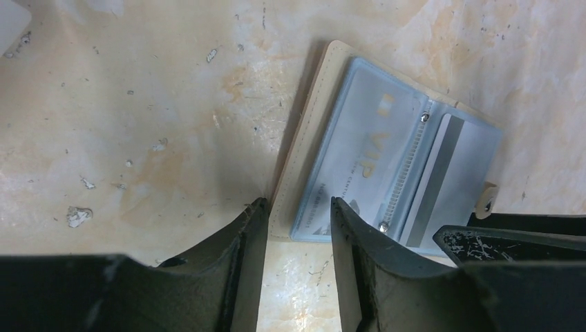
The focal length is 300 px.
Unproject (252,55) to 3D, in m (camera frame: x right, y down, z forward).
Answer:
(-0.020, -0.048, 0.131)

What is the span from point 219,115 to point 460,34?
0.150 metres

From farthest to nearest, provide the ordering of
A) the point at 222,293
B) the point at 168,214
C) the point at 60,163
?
the point at 168,214
the point at 60,163
the point at 222,293

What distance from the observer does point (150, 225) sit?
13.3 centimetres

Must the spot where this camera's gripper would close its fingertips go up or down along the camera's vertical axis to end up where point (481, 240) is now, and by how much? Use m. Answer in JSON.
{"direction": "down", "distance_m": 0.022}

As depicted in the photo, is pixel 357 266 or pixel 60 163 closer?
pixel 357 266

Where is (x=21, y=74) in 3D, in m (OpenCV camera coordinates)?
(-0.094, -0.031, 0.101)

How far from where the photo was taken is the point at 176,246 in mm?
141

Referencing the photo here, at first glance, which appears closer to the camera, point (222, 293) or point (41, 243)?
point (222, 293)

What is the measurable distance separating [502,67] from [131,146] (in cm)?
22.9

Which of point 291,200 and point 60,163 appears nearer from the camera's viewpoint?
point 60,163

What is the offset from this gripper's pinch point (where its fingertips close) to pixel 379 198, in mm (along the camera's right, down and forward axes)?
(48, 0, 26)

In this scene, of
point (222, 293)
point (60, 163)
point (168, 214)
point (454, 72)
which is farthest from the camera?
point (454, 72)

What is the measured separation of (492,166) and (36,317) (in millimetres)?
264

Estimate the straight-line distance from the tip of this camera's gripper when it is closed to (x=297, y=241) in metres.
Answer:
0.028

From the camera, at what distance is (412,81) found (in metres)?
0.169

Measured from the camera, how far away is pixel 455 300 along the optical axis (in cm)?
3.7

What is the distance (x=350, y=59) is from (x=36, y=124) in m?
0.133

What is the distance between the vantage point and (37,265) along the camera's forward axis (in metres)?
0.033

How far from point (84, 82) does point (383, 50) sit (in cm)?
13.7

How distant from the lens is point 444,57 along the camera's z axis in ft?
0.579

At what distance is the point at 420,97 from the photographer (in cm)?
16.6

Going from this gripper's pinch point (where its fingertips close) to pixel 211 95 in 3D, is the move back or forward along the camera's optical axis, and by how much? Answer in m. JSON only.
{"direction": "back", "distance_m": 0.021}

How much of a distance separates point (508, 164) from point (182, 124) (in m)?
0.243

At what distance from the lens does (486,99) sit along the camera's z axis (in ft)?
0.663

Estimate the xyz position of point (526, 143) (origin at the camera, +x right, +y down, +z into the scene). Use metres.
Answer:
(0.184, -0.018, 0.237)

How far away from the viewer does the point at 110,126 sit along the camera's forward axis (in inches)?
4.57
